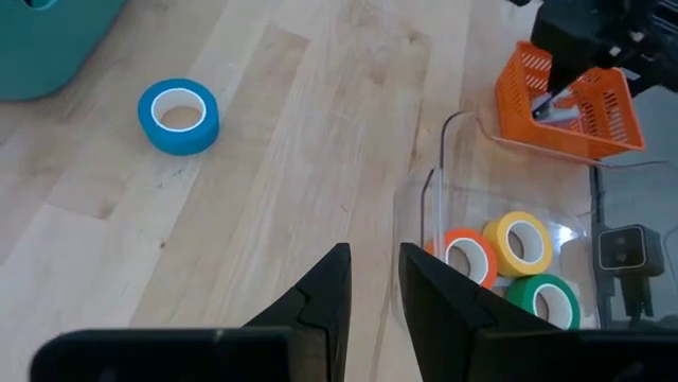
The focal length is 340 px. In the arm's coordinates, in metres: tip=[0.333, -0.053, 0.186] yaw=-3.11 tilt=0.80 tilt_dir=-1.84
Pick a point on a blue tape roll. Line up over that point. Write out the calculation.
Blue tape roll: pixel (180, 91)
Spot straight below the gripper: (286, 307)
Gap right in the image ~ -0.107 m
Gap up in the image ~ 0.171 m
Image right, in the arm's axes = (cos(yaw), sin(yaw)) = (cos(-3.11), sin(-3.11)) = (-1.000, -0.032)
Image up, in the arm's axes = (-sin(yaw), cos(yaw)) = (0.032, -1.000)
Move = gap right * image right + gap up * image up = -0.107 * (-1.000, -0.032) + 0.171 * (0.032, -1.000) = (0.112, -0.168) m
New position = tip + move = (0.333, -0.053) + (0.112, -0.168) = (0.445, -0.221) m
Length of the move = sqrt(0.112**2 + (-0.168)**2) = 0.202 m
Lined up to begin with (within 0.02 m)? 0.202 >= 0.02, so no
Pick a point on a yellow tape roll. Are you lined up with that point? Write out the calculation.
Yellow tape roll: pixel (519, 223)
Spot straight below the gripper: (286, 307)
Gap right in the image ~ 0.216 m
Gap up in the image ~ 0.080 m
Image right, in the arm's axes = (cos(yaw), sin(yaw)) = (cos(-3.11), sin(-3.11)) = (-1.000, -0.032)
Image up, in the arm's axes = (-sin(yaw), cos(yaw)) = (0.032, -1.000)
Move = gap right * image right + gap up * image up = 0.216 * (-1.000, -0.032) + 0.080 * (0.032, -1.000) = (-0.213, -0.087) m
New position = tip + move = (0.333, -0.053) + (-0.213, -0.087) = (0.120, -0.140) m
Length of the move = sqrt((-0.213)**2 + (-0.087)**2) = 0.230 m
Lined up (within 0.02 m)? 0.230 >= 0.02, so no
